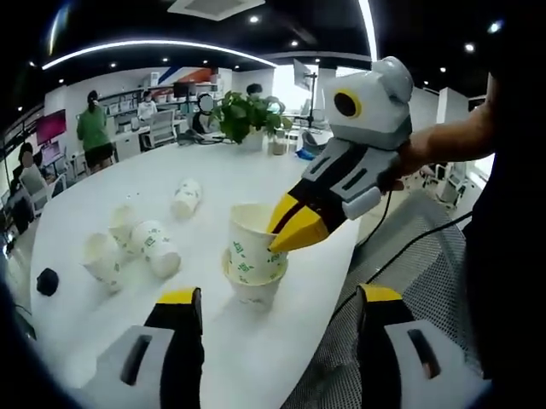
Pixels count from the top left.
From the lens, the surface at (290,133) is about 85.9 cm away.
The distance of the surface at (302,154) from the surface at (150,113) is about 395.8 cm.
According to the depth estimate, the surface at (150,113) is 286.0 cm from the camera.
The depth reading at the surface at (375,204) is 12.6 cm.
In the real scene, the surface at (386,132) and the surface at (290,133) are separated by 80.3 cm, point to point.
